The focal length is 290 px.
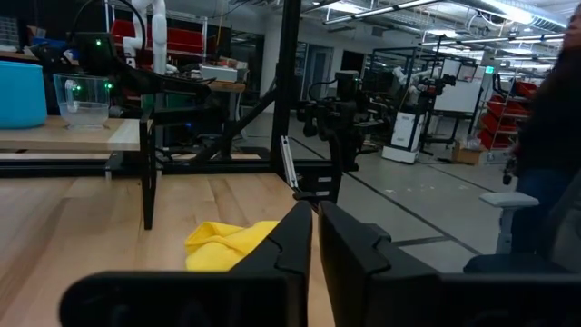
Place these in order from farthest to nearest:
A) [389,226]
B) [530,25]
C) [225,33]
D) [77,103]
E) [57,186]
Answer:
[530,25]
[225,33]
[389,226]
[57,186]
[77,103]

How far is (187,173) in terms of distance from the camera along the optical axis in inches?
29.59

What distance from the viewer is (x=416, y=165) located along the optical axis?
4.470m

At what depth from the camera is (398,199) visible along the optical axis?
3032 millimetres

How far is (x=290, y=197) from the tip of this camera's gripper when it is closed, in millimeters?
585

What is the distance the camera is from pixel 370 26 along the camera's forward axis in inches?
207.55

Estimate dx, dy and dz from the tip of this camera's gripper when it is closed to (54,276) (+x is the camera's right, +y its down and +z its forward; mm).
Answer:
(-304, 117, 251)

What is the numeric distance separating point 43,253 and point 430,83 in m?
4.881

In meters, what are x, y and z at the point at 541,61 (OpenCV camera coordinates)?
(4.309, -1.817, 5.036)

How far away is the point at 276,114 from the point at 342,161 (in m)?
0.277

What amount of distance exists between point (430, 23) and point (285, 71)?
5631mm

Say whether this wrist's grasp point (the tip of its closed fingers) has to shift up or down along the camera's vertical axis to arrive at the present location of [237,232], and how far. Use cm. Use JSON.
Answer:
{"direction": "down", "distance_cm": 8.1}

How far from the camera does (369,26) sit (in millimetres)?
5267

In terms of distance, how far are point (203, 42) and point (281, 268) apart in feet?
13.992

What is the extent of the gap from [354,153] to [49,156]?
2.733ft

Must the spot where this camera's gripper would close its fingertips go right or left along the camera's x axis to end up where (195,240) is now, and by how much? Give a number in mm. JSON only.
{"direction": "left", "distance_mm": 150}

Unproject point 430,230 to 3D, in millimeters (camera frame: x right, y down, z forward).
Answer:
(1160, 536, 2458)

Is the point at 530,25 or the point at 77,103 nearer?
the point at 77,103

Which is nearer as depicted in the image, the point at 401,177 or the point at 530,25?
the point at 401,177

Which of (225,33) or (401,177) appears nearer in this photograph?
(401,177)

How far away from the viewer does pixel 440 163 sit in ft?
15.948

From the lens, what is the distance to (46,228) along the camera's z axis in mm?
454

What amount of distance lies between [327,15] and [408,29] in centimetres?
148.1

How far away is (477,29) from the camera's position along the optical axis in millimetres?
5199

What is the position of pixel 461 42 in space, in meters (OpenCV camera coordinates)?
(2.981, -2.187, 5.136)

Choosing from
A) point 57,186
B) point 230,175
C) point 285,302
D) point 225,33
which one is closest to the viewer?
point 285,302

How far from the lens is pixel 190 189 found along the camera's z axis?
2.191 ft
